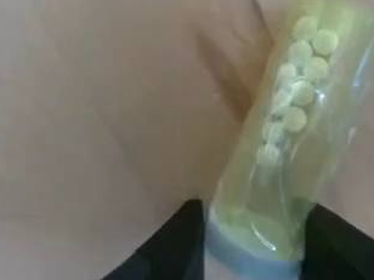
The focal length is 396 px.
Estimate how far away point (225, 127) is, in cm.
10.3
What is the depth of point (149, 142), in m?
0.101
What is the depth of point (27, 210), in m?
0.100
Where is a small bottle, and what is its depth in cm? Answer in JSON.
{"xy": [299, 138], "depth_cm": 9.7}
